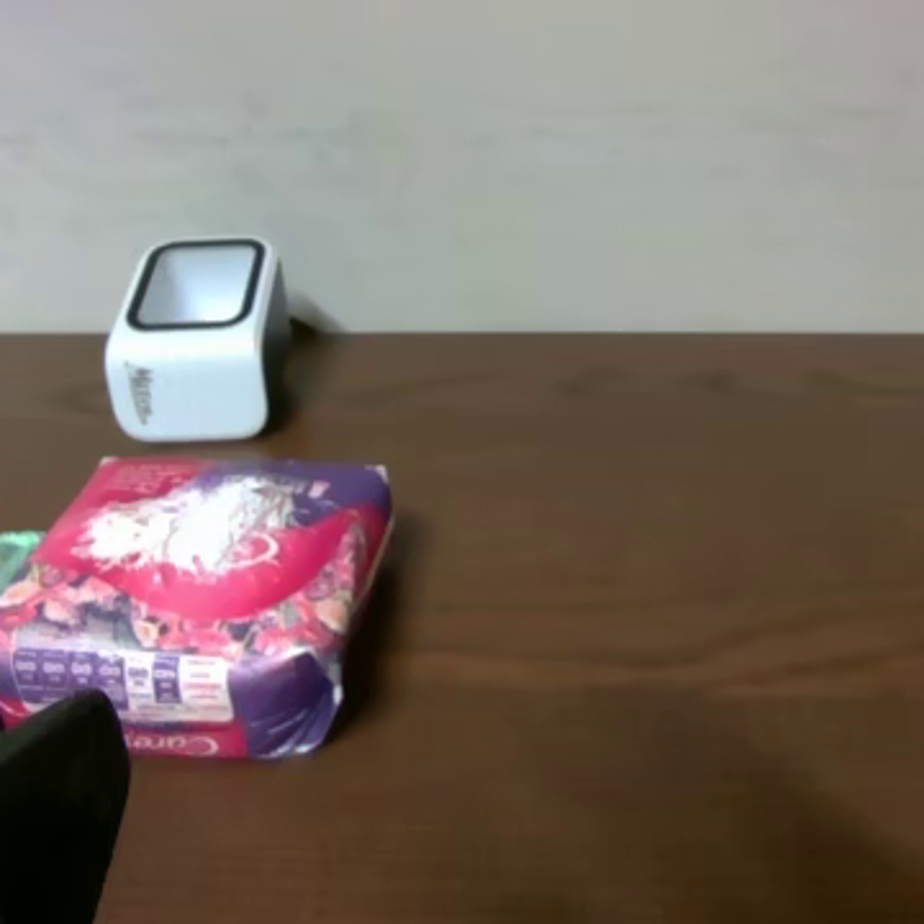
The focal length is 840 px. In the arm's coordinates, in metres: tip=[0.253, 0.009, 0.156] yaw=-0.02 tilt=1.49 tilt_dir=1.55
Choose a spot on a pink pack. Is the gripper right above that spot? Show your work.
Pink pack: at (193, 604)
Spot straight below the gripper: below the picture
Offset right in the picture ≈ -0.117 m
Offset up in the picture ≈ 0.152 m
Picture right, in the arm's axes = (cos(yaw), sin(yaw)) = (cos(-0.02), sin(-0.02)) = (1.000, -0.020)
Picture up, in the arm's axes = (-sin(yaw), cos(yaw)) = (0.020, 1.000)
Move = offset right * picture right + offset up * picture up = -0.117 * (1.000, -0.020) + 0.152 * (0.020, 1.000) = (-0.114, 0.154) m
Target = tip + move = (0.253, 0.009) + (-0.114, 0.154) = (0.139, 0.163) m
Distance to move = sqrt((-0.114)^2 + 0.154^2) = 0.192 m
Lined up (within 0.02 m)? 0.192 >= 0.02, so no
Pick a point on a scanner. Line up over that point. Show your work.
Scanner: at (193, 337)
Spot straight below the gripper: below the picture
Offset right in the picture ≈ -0.189 m
Offset up in the picture ≈ 0.363 m
Picture right, in the arm's axes = (cos(yaw), sin(yaw)) = (cos(-0.02), sin(-0.02)) = (1.000, -0.020)
Picture up, in the arm's axes = (-sin(yaw), cos(yaw)) = (0.020, 1.000)
Move = offset right * picture right + offset up * picture up = -0.189 * (1.000, -0.020) + 0.363 * (0.020, 1.000) = (-0.182, 0.367) m
Target = tip + move = (0.253, 0.009) + (-0.182, 0.367) = (0.071, 0.376) m
Distance to move = sqrt((-0.182)^2 + 0.367^2) = 0.410 m
Lined up before the move (within 0.02 m)? 0.410 >= 0.02, so no
